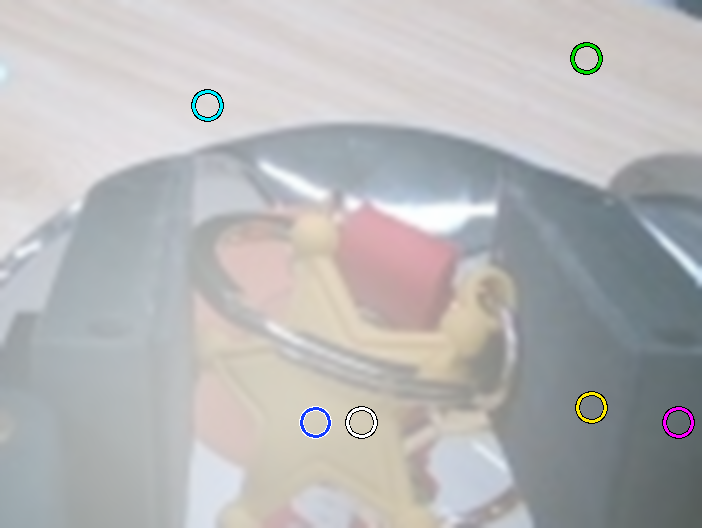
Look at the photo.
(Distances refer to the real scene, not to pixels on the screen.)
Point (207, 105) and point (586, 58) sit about 122 millimetres from each other.
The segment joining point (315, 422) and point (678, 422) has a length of 33 millimetres.
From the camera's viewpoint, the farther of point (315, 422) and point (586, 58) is point (586, 58).
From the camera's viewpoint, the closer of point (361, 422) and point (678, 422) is point (678, 422).
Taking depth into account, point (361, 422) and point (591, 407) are 23 millimetres apart.
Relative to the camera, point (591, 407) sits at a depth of 83 millimetres.
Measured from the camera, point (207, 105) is 344 millimetres away.
